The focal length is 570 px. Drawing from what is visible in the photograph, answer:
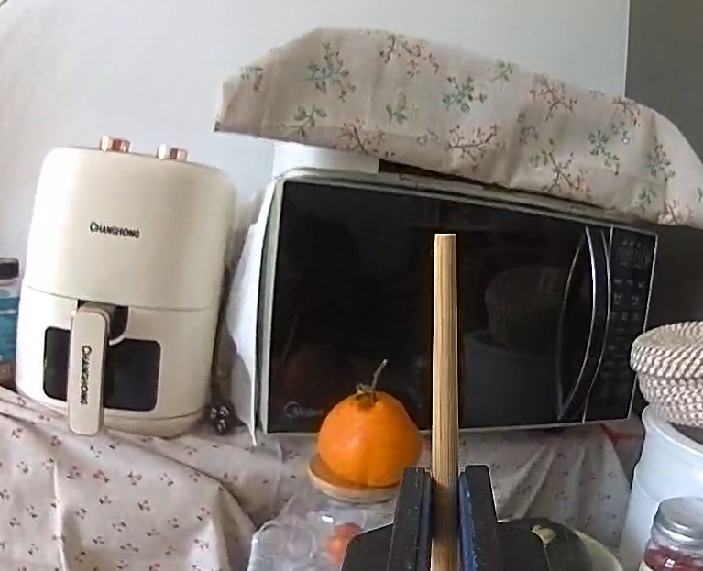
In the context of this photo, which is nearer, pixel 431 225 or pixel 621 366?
pixel 431 225

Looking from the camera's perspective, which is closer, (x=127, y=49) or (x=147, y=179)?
(x=147, y=179)

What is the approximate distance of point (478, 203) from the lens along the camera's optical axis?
544 millimetres

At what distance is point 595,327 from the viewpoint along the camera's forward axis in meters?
0.599

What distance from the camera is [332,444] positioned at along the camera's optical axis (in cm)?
41.2

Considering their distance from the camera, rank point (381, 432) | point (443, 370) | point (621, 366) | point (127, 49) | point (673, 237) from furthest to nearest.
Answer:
point (673, 237), point (127, 49), point (621, 366), point (381, 432), point (443, 370)

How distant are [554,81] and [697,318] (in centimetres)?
44.6

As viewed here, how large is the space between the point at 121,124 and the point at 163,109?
6.4 centimetres

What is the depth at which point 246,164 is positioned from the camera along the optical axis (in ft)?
2.575

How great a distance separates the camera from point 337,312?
0.526 metres

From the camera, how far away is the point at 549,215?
56.6 cm

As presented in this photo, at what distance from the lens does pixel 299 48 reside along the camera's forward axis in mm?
452

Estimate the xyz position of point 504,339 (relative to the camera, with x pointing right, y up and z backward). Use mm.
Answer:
(164, -57, -587)

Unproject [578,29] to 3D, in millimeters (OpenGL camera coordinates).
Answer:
(395, 483, -900)

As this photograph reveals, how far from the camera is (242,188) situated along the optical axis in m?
0.780

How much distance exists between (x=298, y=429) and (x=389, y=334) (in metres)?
0.128

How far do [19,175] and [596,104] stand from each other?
755 mm

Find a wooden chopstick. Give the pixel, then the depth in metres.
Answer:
(444,363), 0.127 metres
